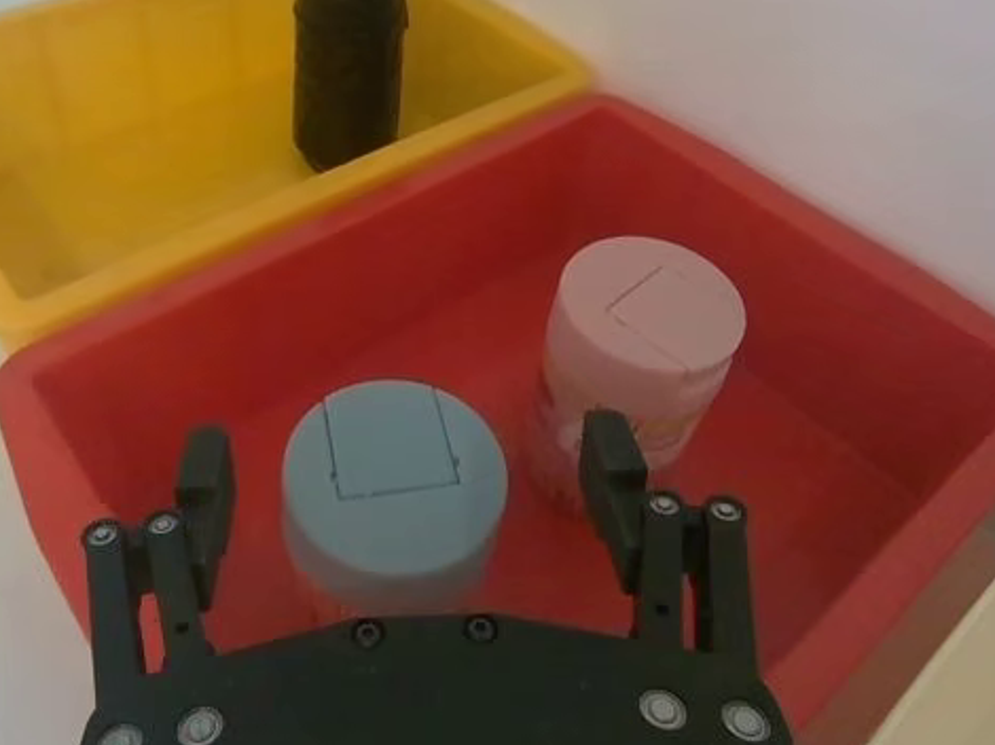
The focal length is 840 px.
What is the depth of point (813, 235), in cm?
26.1
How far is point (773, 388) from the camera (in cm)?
29.1
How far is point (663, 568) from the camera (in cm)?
14.1
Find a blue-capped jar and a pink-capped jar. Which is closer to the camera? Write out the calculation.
Blue-capped jar: at (394, 492), depth ≈ 17.4 cm
Pink-capped jar: at (644, 322), depth ≈ 21.4 cm
Compare the depths: 17.4 < 21.4
Closer to the camera: blue-capped jar
